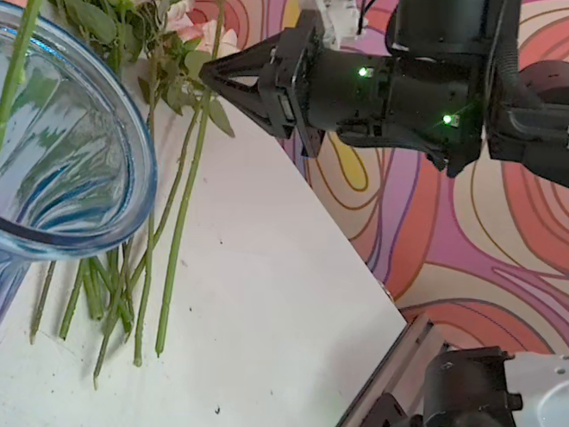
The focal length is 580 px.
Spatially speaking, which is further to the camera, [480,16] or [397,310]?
[397,310]

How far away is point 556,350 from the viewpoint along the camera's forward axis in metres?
0.796

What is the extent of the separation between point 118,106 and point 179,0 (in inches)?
19.85

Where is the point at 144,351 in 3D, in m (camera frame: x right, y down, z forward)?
(-0.111, 0.097, 0.450)

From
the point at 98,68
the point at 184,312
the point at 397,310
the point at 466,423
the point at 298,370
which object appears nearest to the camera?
the point at 466,423

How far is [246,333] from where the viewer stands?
21.83 inches

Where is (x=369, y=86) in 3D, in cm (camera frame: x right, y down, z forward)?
(5.5, -8.3, 41.0)

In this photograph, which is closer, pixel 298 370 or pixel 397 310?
pixel 298 370

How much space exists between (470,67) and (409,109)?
0.140ft

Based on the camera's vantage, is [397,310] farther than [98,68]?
Yes

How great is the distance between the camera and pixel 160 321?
47.3cm

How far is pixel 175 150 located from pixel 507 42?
35.4 cm

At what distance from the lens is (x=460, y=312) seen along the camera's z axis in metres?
0.831

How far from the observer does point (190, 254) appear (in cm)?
55.2

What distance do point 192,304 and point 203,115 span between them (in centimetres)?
23.6

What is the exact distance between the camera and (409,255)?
2.760ft

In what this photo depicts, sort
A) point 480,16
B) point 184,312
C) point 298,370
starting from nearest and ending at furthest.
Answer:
point 480,16 < point 184,312 < point 298,370

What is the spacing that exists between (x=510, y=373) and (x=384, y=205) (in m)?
0.365

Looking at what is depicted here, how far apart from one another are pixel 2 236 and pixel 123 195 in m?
0.057

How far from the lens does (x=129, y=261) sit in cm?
48.6

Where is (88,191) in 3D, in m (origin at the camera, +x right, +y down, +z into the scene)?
(-0.073, -0.007, 0.206)

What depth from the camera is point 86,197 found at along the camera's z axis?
8.07 inches

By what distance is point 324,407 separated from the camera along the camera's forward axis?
584mm
